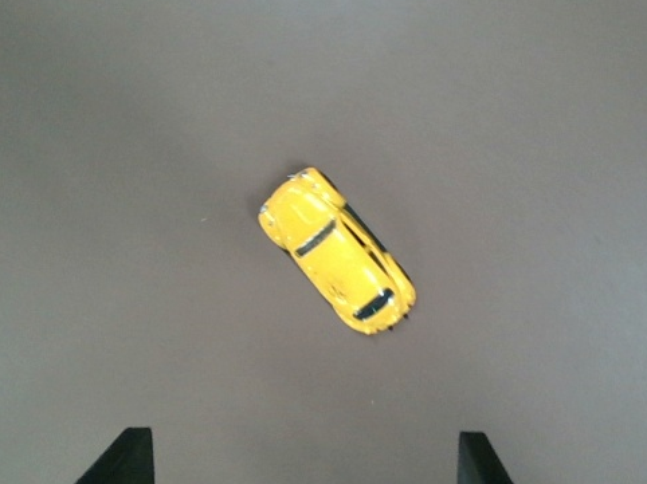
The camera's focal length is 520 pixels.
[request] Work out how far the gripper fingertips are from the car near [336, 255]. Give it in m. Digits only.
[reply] 0.13
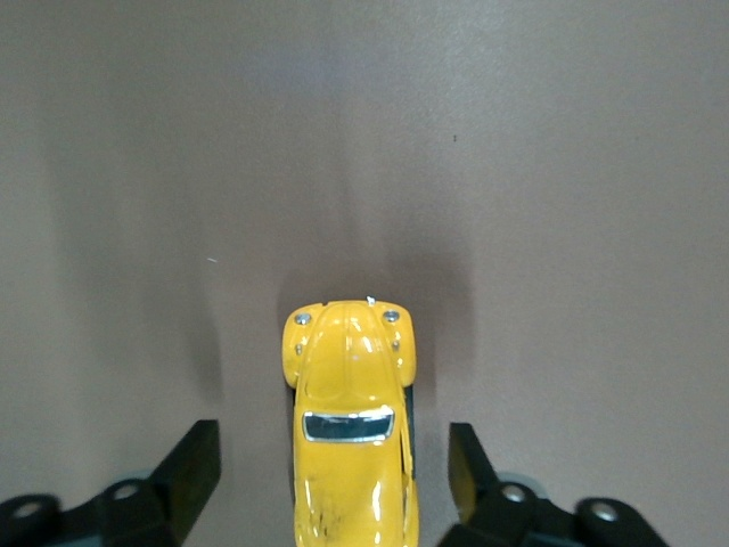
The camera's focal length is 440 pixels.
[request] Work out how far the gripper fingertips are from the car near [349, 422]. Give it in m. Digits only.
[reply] 0.03
